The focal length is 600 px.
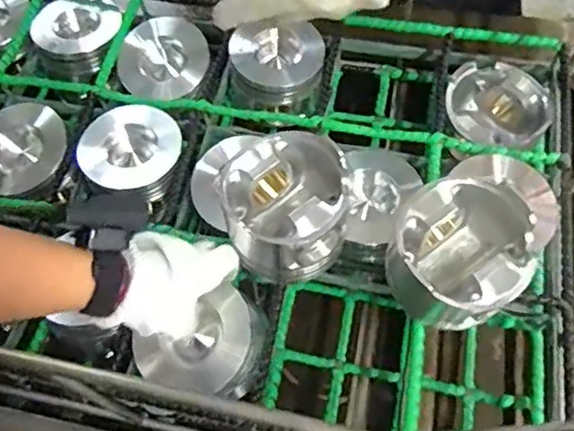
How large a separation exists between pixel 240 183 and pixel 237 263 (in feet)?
0.241

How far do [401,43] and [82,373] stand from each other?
535 millimetres

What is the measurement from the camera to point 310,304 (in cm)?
78.9

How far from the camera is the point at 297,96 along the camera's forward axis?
702 millimetres

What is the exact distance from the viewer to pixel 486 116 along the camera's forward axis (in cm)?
69.0

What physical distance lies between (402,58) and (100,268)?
19.15 inches

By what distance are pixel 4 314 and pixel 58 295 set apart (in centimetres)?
3.8

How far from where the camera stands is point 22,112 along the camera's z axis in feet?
2.230

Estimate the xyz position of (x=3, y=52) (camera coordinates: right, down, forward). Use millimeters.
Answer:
(-349, -201, 724)

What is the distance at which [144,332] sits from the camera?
49.6 centimetres

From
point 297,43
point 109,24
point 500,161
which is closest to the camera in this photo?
point 500,161

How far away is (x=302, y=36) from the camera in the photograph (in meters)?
0.686

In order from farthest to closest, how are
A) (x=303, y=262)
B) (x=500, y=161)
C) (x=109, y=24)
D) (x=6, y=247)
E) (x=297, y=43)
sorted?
(x=109, y=24) → (x=297, y=43) → (x=500, y=161) → (x=303, y=262) → (x=6, y=247)

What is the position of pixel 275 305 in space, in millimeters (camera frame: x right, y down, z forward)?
(-11, 82, 571)

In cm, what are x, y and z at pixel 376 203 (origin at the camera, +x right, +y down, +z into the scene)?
(9.4, -1.4, 63.0)

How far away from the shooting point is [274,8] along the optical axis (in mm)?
499

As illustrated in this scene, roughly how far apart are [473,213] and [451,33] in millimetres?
258

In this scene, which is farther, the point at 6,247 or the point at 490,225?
the point at 490,225

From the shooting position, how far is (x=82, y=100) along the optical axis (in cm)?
72.6

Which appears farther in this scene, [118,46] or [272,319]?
[118,46]

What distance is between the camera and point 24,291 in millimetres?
434

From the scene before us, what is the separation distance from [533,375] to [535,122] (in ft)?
0.877
